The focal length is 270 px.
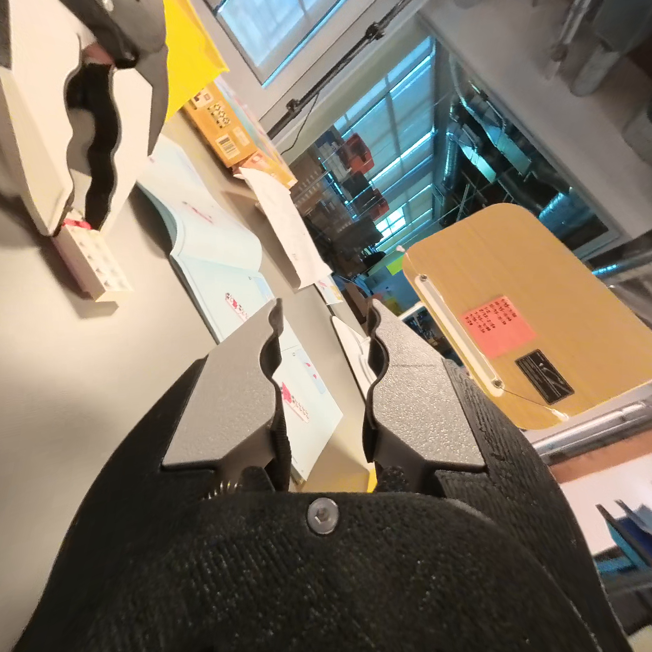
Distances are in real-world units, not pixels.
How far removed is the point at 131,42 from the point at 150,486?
0.217m

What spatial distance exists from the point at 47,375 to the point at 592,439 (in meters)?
3.281

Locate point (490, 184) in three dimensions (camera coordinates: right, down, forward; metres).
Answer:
(2.596, -2.227, 4.307)

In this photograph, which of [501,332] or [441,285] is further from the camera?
[441,285]

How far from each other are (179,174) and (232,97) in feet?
0.923

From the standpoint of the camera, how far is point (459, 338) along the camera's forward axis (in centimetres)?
41.1

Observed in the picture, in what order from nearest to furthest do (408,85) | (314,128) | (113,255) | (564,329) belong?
(113,255) → (564,329) → (314,128) → (408,85)

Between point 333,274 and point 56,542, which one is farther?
point 333,274

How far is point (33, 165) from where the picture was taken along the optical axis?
0.122 m

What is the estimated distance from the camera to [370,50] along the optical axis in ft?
9.016

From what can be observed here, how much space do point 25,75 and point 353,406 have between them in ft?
1.159

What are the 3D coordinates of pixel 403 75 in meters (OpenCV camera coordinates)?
(1.064, -3.424, 3.735)

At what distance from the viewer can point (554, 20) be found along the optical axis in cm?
231.1

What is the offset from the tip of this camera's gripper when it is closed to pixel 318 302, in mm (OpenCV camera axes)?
(-12, -28, 324)

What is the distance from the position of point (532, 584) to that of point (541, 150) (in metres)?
3.413

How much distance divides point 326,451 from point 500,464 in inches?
7.99

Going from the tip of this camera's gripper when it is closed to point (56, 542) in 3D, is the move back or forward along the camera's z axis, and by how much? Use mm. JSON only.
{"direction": "back", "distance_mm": 65}

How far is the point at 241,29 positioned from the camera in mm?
2503

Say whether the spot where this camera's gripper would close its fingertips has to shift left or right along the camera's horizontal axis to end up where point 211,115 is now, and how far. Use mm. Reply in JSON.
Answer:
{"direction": "left", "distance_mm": 175}

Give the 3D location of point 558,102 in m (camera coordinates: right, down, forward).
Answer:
(1.954, -1.883, 2.300)

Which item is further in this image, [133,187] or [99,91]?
[133,187]

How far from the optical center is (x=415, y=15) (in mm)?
2754

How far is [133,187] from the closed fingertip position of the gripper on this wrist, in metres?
0.197

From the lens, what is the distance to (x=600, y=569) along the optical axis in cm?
165.7

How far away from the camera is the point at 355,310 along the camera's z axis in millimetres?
3191

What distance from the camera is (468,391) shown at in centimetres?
8.1

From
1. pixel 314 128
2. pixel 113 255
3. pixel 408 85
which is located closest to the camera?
pixel 113 255
